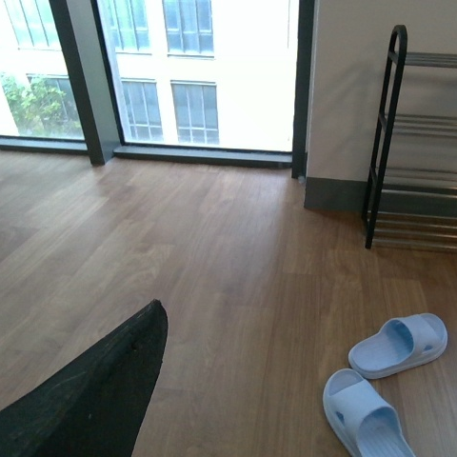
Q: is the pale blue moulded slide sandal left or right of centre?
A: right
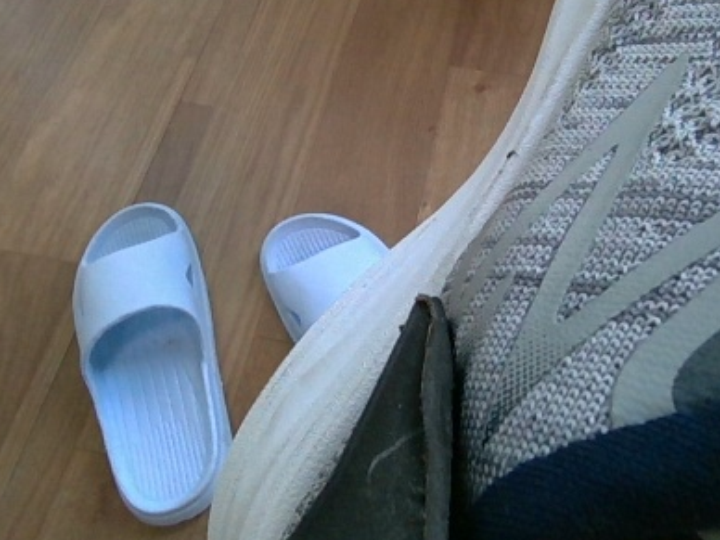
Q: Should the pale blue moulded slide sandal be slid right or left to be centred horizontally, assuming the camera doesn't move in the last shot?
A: right
